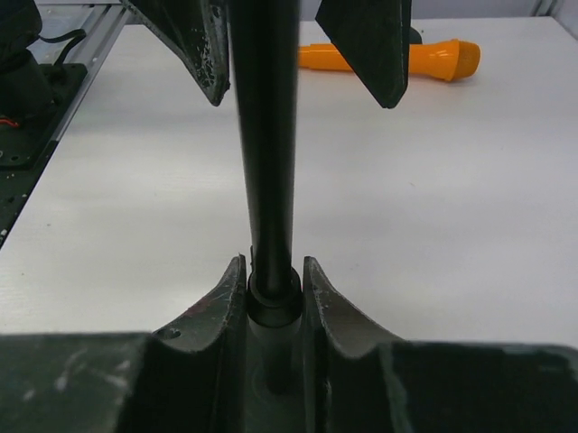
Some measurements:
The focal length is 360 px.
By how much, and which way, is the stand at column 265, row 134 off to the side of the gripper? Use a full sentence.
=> Relative to the jaws, the side-to-side position of the stand at column 265, row 134 is 1mm to the left.
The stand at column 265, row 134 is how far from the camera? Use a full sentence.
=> The stand at column 265, row 134 is at a depth of 69mm.
